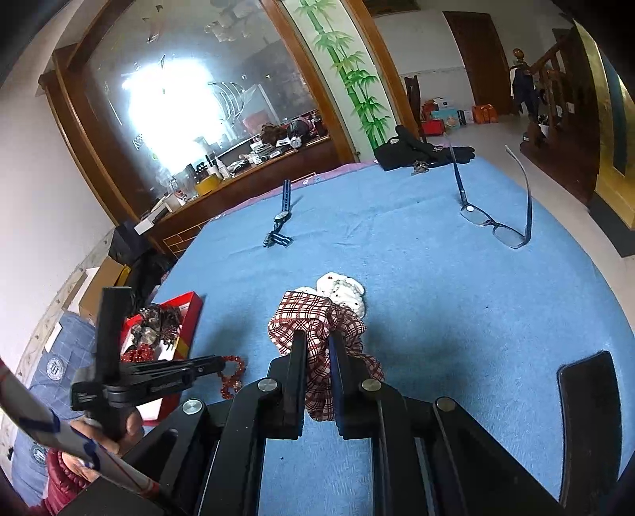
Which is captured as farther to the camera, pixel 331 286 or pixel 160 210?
pixel 160 210

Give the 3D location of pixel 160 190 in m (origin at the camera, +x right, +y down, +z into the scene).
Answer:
(-0.930, -0.507, 1.207)

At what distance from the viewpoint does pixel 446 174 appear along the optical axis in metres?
0.441

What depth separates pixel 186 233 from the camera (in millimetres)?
1117

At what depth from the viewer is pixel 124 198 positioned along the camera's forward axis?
1.085m

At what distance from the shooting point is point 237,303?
399 millimetres

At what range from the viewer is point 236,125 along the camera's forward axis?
0.886 m

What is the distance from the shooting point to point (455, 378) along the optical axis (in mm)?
179

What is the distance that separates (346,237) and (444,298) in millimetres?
211

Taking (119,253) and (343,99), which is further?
(119,253)

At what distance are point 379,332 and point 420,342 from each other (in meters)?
0.048

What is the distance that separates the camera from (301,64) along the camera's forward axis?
578 millimetres

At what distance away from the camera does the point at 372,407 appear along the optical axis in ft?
0.225

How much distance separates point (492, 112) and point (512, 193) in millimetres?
4070

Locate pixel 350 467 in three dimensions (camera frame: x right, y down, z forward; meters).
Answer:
(0.032, 0.166, 0.159)

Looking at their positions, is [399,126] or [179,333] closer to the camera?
[179,333]

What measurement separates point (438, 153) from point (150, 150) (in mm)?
1404

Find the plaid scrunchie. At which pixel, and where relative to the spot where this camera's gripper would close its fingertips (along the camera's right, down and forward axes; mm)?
(317, 325), offset (1, -10, -7)
